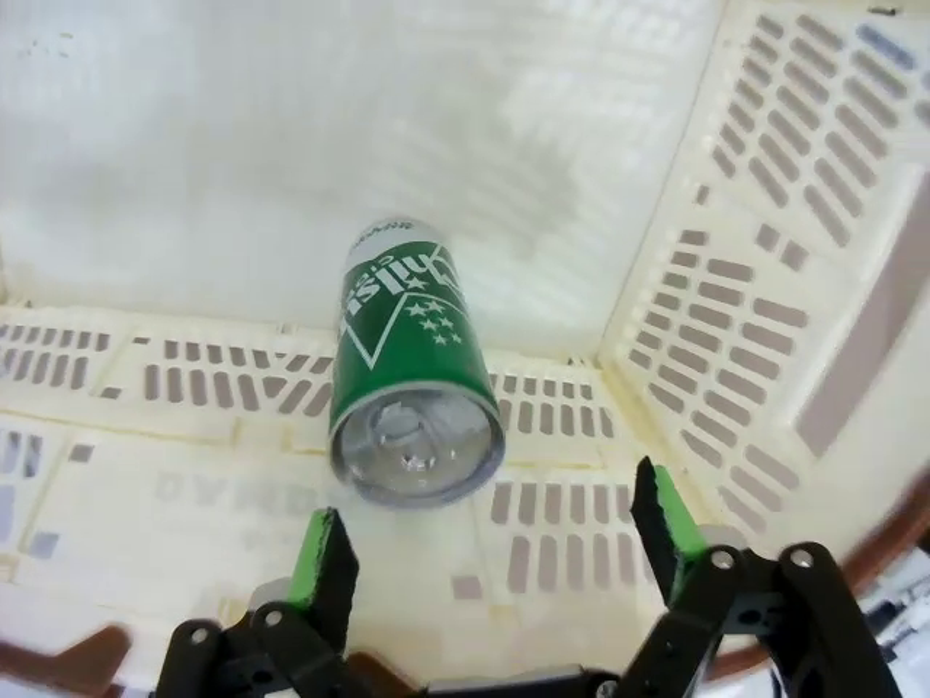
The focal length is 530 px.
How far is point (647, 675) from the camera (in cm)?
6.8
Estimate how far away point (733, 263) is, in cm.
20.8
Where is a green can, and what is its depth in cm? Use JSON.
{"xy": [410, 381], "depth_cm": 14.5}
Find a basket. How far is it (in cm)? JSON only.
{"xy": [220, 162], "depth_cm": 21.2}
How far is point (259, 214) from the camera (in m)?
0.230
